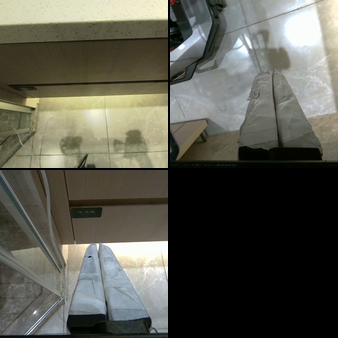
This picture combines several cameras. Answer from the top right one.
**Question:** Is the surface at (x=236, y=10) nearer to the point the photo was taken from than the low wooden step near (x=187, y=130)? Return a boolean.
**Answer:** True

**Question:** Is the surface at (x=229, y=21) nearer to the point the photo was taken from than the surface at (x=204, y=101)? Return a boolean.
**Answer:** True

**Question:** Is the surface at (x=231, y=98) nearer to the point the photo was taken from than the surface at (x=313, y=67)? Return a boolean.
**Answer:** False

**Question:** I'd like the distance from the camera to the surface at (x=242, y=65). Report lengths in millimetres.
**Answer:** 834 mm

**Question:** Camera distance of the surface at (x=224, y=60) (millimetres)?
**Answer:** 846 mm

